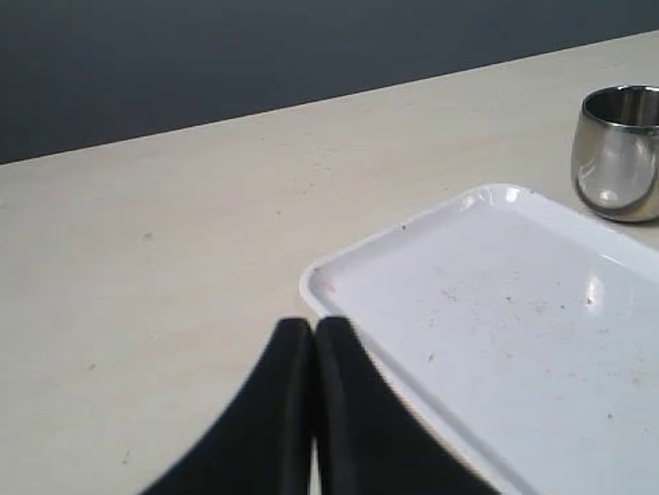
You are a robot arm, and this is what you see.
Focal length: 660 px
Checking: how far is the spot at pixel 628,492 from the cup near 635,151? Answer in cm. 22.9
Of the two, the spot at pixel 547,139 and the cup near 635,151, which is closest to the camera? cup near 635,151
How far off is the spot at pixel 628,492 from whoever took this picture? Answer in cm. 31.0
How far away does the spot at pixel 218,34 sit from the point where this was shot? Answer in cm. 85.0
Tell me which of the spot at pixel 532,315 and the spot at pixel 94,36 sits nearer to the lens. spot at pixel 532,315
